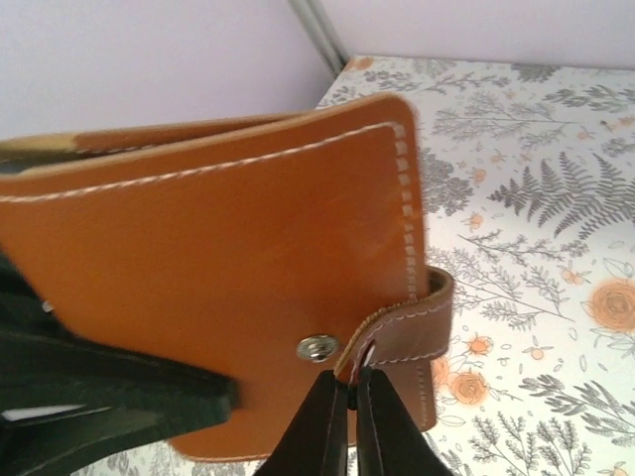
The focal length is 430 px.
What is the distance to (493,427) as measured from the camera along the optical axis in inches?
13.19

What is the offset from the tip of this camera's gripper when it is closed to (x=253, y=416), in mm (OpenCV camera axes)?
(-25, 10, 14)

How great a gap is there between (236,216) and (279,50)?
2.082 ft

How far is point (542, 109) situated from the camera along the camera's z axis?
46.3 cm

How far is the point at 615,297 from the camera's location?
336mm

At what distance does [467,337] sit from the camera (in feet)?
1.249

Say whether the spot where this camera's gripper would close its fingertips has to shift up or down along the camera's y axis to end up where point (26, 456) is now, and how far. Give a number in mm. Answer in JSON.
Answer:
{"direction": "down", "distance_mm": 17}

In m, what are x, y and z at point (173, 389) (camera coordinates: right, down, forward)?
(-0.031, 0.033, 0.094)

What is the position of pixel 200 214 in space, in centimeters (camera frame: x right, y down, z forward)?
(-1.8, -0.4, 6.7)

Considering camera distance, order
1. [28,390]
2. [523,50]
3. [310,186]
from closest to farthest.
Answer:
[310,186], [28,390], [523,50]

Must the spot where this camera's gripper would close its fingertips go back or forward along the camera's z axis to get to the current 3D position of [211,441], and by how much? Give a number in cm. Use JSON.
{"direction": "forward", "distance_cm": 2.4}

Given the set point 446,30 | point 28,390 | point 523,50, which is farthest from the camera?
point 446,30

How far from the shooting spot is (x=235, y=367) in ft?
0.311

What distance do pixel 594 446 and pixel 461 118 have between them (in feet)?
1.224

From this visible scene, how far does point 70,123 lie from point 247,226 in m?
0.502

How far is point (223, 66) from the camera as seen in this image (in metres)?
0.586

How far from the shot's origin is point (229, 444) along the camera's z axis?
119mm

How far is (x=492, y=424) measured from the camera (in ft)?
1.104

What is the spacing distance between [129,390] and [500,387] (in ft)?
1.098

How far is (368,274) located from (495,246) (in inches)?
14.78

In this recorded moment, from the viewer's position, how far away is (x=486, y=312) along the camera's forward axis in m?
0.384

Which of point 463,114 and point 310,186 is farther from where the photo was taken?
point 463,114

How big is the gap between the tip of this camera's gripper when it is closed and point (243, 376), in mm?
26

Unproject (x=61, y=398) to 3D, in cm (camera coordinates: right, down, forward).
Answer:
(-5.1, 3.2, 8.8)

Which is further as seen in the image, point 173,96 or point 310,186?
point 173,96

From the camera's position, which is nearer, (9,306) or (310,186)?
(310,186)

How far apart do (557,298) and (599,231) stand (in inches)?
3.00
